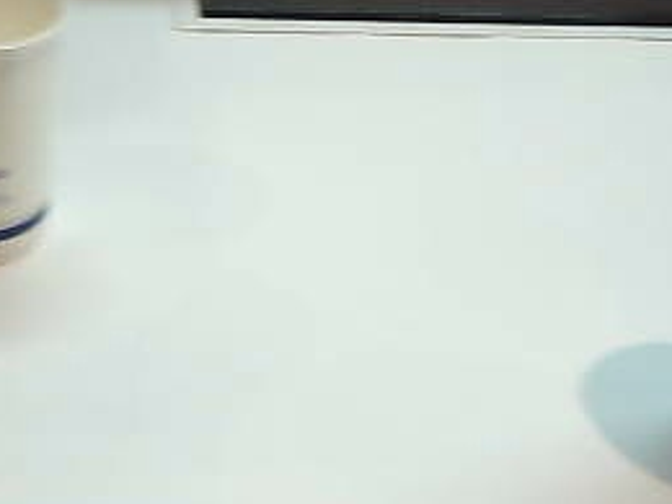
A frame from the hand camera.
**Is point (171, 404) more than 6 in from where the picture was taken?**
Yes

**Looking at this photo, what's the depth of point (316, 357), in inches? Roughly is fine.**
Approximately 15 in

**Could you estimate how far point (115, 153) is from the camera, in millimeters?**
Approximately 476 mm

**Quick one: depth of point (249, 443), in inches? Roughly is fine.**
Approximately 13 in

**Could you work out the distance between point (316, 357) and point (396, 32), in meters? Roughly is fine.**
Approximately 0.29 m

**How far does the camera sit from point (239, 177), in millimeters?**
Approximately 471 mm

